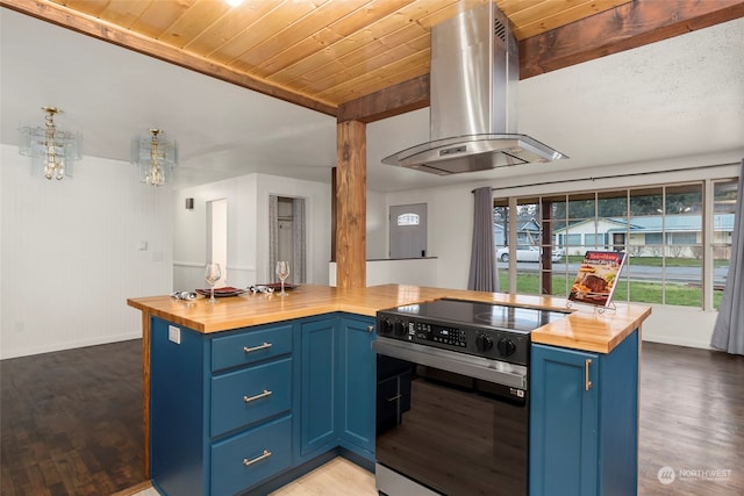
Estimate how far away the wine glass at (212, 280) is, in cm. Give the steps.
Opposite edges: (215, 262), (210, 300)
Real span ≈ 21.0 cm
Apparent span = sqrt((215 - 210)^2 + (300 - 262)^2) = 38 px
Focal length ≈ 390 px
Depth = focal length * real span / apparent span = 390 * 21.0 / 38 = 215.5 cm
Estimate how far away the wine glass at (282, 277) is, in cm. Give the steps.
Opposite edges: (282, 260), (282, 294)
Real span ≈ 22.4 cm
Apparent span = 294 - 260 = 34 px
Depth = focal length * real span / apparent span = 390 * 22.4 / 34 = 256.9 cm
